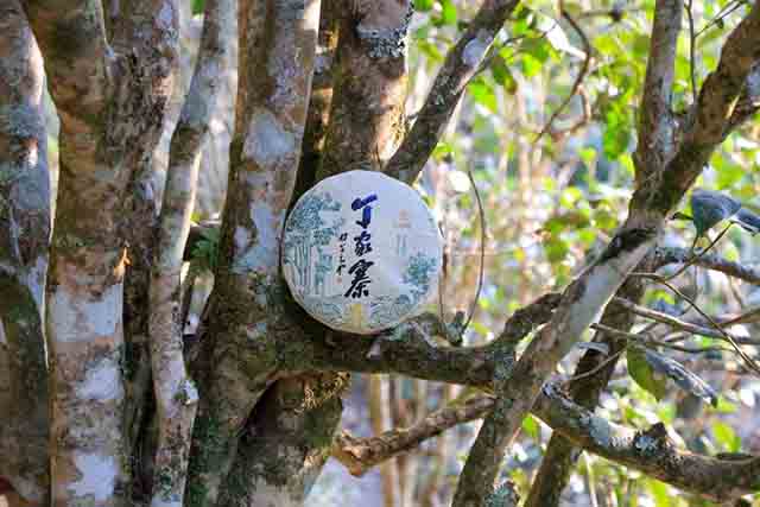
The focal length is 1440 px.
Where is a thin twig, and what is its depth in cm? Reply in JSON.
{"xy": [481, 249], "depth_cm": 191.3}
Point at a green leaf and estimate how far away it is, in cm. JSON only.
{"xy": [644, 373], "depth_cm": 184.1}
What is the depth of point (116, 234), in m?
1.57
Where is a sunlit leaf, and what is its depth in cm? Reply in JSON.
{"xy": [682, 376], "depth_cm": 182.6}
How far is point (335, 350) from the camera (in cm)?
174.9
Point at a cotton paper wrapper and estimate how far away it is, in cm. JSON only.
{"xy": [361, 252], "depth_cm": 166.0}
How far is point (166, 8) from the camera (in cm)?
167.9
